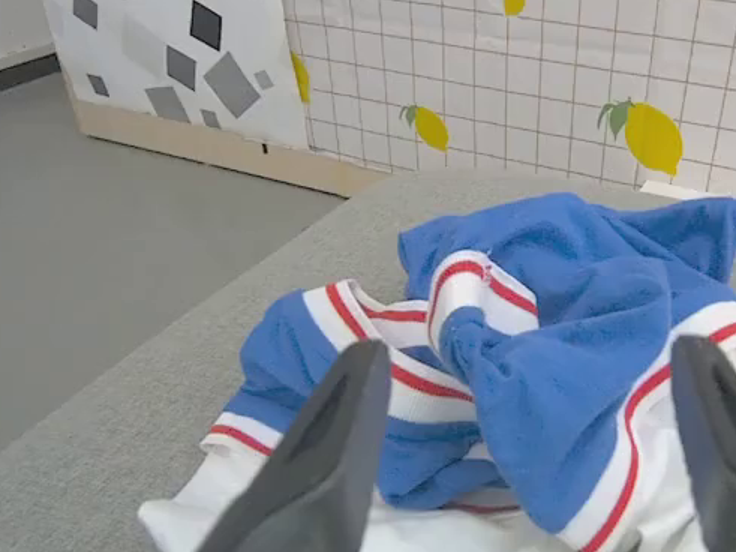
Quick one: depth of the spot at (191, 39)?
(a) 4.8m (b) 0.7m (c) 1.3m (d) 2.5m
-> c
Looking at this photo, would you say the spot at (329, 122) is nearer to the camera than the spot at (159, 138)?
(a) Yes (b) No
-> a
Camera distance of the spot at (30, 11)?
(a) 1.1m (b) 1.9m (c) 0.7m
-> b
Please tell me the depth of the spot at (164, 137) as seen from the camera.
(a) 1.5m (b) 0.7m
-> a
